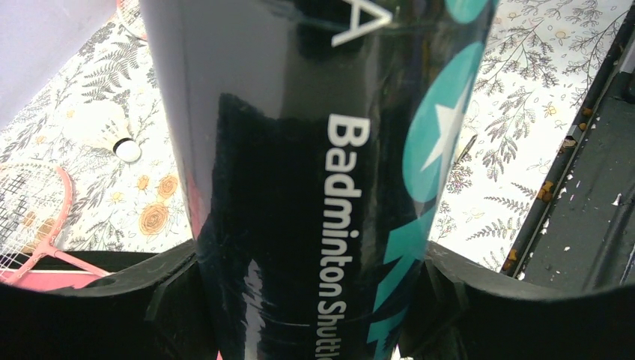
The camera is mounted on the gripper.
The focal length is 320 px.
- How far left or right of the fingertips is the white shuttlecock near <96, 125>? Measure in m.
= 0.273 to the left
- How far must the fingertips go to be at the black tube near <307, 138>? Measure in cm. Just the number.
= 10.0
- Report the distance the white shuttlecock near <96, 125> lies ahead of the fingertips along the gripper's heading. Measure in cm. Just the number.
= 22.5
